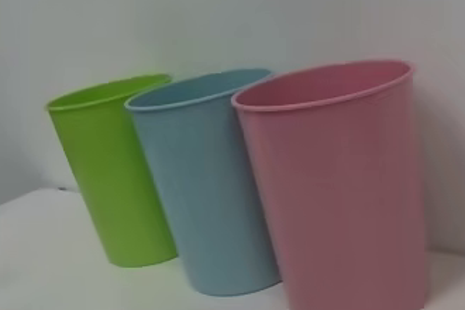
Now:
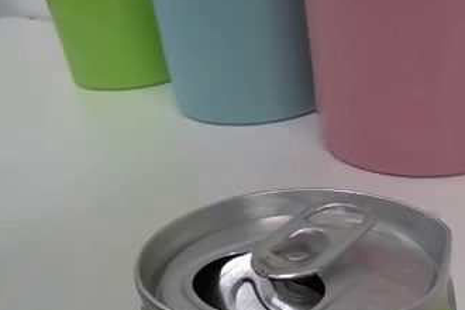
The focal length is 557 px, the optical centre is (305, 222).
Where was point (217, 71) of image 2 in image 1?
[214, 262]
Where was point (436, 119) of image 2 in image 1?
[355, 297]
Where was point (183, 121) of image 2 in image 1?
[193, 294]
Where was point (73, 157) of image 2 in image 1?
out of view
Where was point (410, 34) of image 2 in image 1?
[330, 252]
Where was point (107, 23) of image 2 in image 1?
[132, 222]
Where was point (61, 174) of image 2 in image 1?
out of view
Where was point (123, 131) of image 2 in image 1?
[151, 306]
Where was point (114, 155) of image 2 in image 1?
out of view
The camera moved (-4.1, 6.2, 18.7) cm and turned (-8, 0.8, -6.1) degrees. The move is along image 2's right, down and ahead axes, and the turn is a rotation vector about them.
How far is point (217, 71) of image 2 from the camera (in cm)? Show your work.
In image 1: (214, 262)
Lens distortion: small
Without the rotation = (214, 262) rotated by (8, -0.8, 6.1) degrees = (206, 174)
Disparity in y = 174 - 71 = 103 px
Pixels from centre = 174 - 222 = -48 px
Depth = (focal length × move down - pixels from centre × move ahead) / disparity = (557 × 6.2 - (-48) × 18.7) / 103 = (3453.4 - (-897.6)) / 103 = 4351 / 103 = 42.2 cm
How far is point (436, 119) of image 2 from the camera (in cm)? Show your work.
In image 1: (355, 297)
Lens distortion: small
Without the rotation = (355, 297) rotated by (8, -0.8, 6.1) degrees = (343, 223)
Disparity in y = 223 - 119 = 104 px
Pixels from centre = 223 - 222 = 1 px
Depth = (focal length × move down - pixels from centre × move ahead) / disparity = (557 × 6.2 - 1 × 18.7) / 104 = (3453.4 - 18.7) / 104 = 3434.7 / 104 = 33.0 cm
